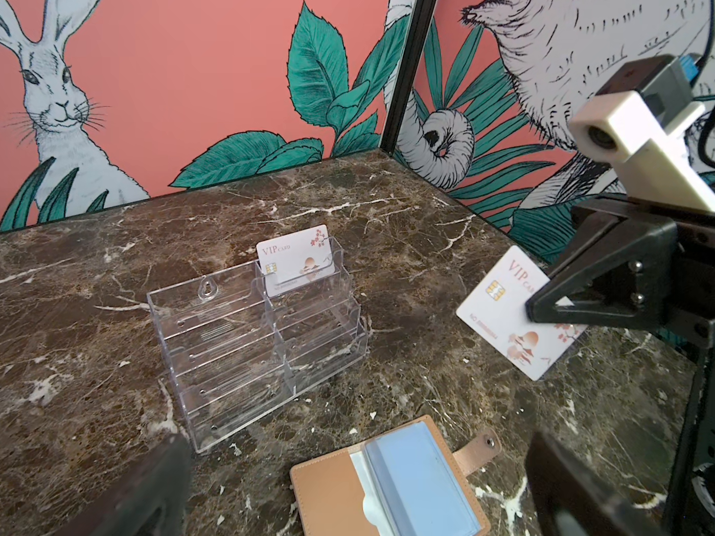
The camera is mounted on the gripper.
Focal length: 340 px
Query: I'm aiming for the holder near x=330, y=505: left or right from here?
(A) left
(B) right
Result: A
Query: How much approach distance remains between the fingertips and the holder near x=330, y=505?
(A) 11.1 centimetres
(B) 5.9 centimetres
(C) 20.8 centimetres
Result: A
